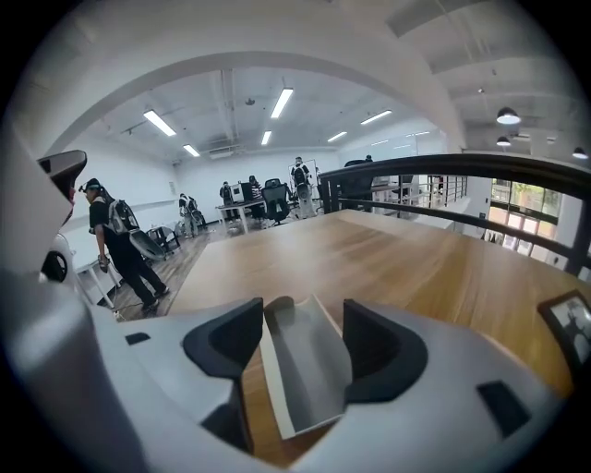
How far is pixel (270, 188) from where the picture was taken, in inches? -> Pixel (270, 188) sits about 99.9 inches away.
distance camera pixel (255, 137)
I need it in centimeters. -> That's 478.1 centimeters.
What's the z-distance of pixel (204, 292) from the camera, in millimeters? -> I'd say 260 millimeters.
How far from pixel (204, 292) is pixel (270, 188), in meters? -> roughly 2.488 meters
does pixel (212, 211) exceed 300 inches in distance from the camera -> no
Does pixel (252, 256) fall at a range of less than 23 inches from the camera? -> yes
